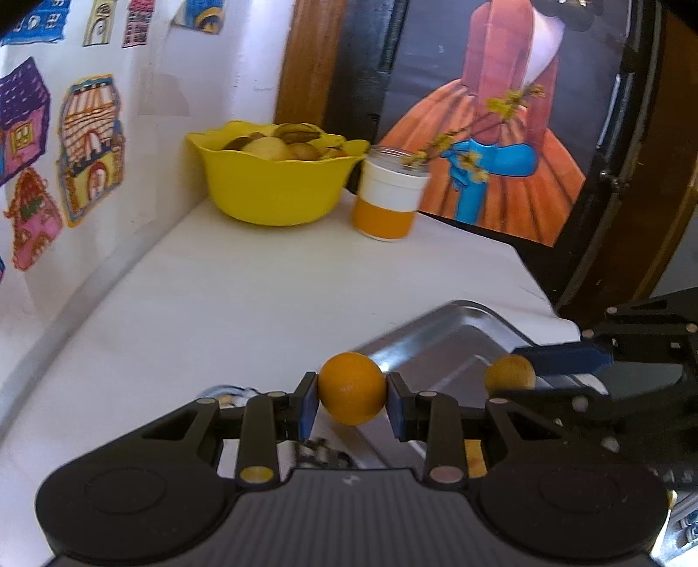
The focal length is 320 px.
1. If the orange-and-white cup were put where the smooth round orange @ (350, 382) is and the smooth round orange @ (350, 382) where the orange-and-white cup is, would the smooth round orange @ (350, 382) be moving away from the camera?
yes
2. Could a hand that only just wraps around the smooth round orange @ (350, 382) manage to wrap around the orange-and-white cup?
no
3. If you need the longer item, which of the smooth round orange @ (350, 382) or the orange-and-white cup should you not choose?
the smooth round orange
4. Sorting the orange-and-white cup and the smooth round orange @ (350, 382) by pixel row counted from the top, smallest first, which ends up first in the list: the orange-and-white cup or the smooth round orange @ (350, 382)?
the orange-and-white cup
